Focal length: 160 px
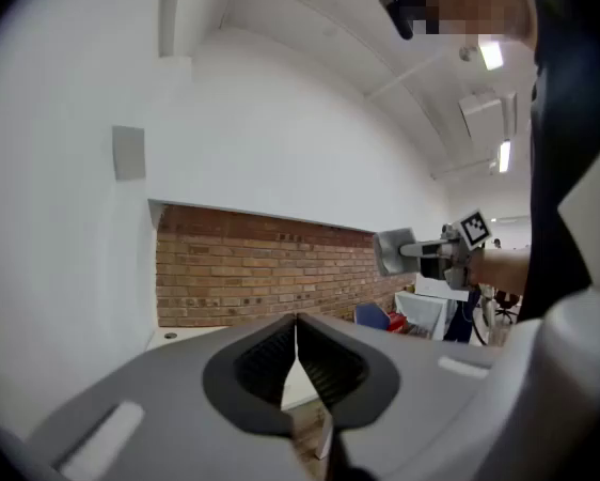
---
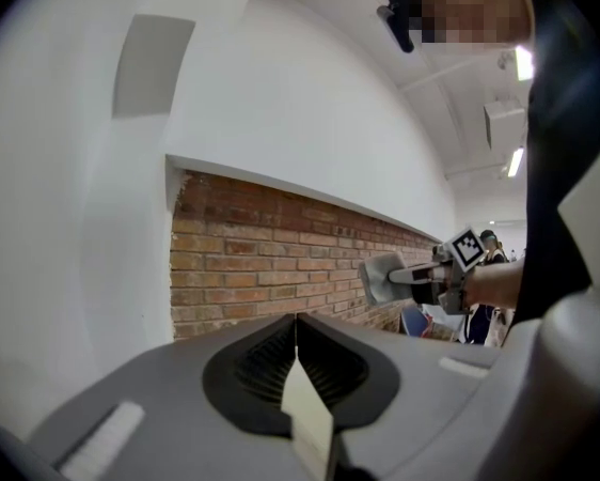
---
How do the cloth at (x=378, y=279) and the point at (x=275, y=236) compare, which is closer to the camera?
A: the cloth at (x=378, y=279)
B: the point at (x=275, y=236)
A
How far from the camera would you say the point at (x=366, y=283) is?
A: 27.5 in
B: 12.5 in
B
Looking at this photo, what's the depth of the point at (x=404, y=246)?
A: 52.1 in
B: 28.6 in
A
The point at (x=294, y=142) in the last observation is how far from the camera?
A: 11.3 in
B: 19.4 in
B
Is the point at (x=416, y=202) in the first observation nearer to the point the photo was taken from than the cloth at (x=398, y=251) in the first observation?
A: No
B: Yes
A
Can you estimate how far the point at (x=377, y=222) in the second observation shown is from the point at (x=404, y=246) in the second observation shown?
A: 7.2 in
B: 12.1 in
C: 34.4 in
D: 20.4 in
D
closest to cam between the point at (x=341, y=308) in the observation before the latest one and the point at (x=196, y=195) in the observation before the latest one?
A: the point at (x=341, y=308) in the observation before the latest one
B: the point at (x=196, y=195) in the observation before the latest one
B
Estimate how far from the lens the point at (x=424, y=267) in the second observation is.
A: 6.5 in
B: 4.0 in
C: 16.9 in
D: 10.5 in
D
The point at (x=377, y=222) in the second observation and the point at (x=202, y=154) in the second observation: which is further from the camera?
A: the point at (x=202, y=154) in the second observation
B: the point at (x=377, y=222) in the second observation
B
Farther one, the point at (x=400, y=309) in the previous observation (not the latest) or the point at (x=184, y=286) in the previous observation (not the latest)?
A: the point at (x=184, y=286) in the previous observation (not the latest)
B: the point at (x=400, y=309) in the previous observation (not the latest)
B
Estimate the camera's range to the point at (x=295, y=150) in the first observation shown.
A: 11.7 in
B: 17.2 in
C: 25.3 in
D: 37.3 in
D
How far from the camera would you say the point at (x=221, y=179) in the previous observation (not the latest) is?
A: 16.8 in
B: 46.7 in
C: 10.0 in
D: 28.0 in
D
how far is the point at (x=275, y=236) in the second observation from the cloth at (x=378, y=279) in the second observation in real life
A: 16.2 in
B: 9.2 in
A
